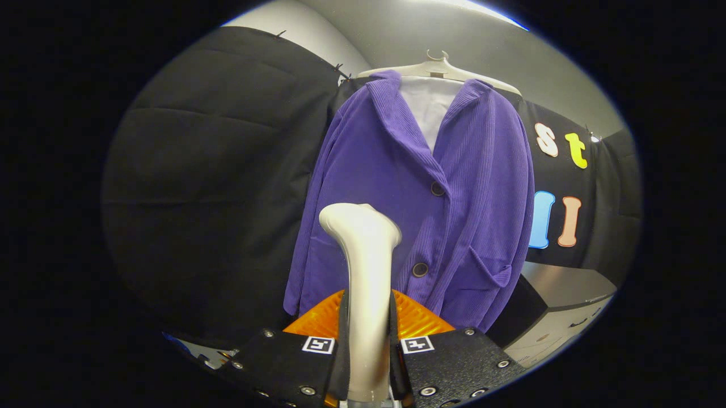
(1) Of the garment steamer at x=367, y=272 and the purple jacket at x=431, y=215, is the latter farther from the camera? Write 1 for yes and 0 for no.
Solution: 1
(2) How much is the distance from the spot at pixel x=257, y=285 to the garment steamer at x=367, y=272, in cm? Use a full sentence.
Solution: The distance of the spot at pixel x=257, y=285 from the garment steamer at x=367, y=272 is about 83.0 centimeters.
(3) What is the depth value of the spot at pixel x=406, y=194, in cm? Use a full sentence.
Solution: The distance between the lens and the spot at pixel x=406, y=194 is 24.9 centimeters.
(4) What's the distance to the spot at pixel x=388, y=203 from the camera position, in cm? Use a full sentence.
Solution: From the lens, the spot at pixel x=388, y=203 is about 25.9 centimeters away.
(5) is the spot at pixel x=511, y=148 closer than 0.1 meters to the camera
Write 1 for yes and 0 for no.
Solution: 0
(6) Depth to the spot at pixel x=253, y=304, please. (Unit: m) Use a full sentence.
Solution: The spot at pixel x=253, y=304 has a depth from the camera of 0.660 meters.
